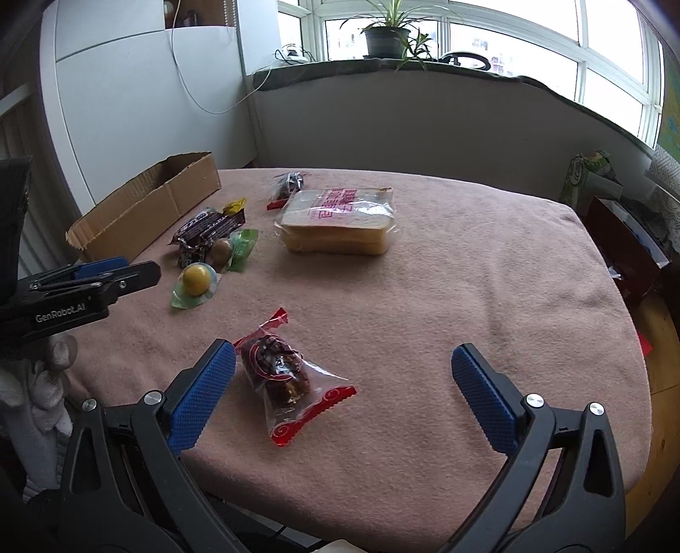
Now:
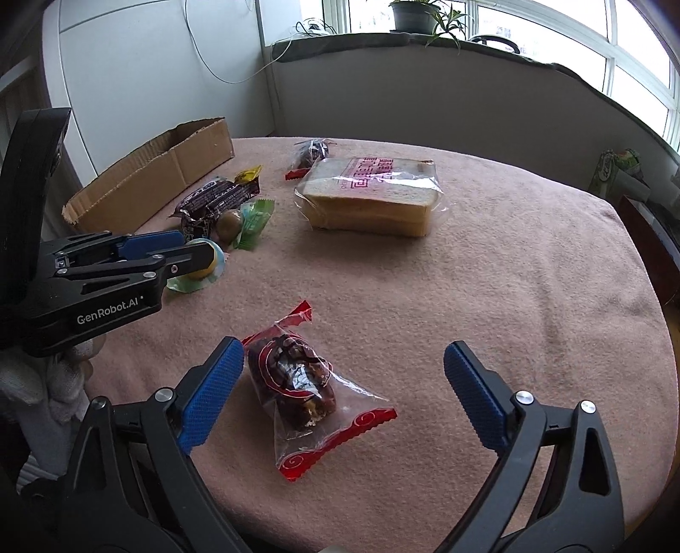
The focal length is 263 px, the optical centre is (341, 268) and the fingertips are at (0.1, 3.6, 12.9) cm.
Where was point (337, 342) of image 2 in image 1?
[311, 340]
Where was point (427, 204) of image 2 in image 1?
[383, 227]
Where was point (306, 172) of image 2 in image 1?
[284, 203]
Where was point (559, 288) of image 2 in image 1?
[505, 288]
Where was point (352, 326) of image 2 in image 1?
[322, 327]
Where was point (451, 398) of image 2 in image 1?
[403, 380]
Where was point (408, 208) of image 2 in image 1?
[367, 232]
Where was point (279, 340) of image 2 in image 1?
[263, 339]
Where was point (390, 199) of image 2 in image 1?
[351, 225]
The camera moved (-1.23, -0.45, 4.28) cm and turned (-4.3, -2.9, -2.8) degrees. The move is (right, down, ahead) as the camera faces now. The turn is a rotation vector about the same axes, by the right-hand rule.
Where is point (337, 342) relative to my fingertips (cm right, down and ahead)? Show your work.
Match in image 1: (311, 340)
Lens distortion: small
Without the rotation = (311, 340) rotated by (4.3, 2.9, 2.8) degrees = (322, 318)
Disparity in y = 318 - 342 = -24 px
Pixels from centre = 318 - 268 = 50 px
Depth = (focal length * move down - pixels from centre * move ahead) / disparity = (263 * (-0.45) - 50 * 4.28) / (-24) = (-118.35 - 214) / (-24) = -332.35 / (-24) = 13.8 cm
Right of the camera = (x - centre x) * depth / focal length = (337 - 341) * 13.8 / 263 = -0.2 cm
Down from the camera = (y - centre y) * depth / focal length = (342 - 268) * 13.8 / 263 = 3.9 cm
From the fingertips = (right, down, depth) - fingertips = (-0.2, 3.9, 13.8) - (0.1, 3.6, 12.9) = (-0.3, 0.3, 0.9) cm
Between the fingers? maybe
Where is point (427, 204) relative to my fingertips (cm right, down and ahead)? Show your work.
Match in image 1: (383, 227)
Lens distortion: too large to triangulate
Estimated depth: about 17.5 cm
Right of the camera: about 6.1 cm
Down from the camera: about -4.6 cm
From the fingertips = (right, down, depth) - fingertips = (6.1, -4.6, 17.5) - (0.1, 3.6, 12.9) = (6.0, -8.2, 4.6) cm
Between the fingers? no
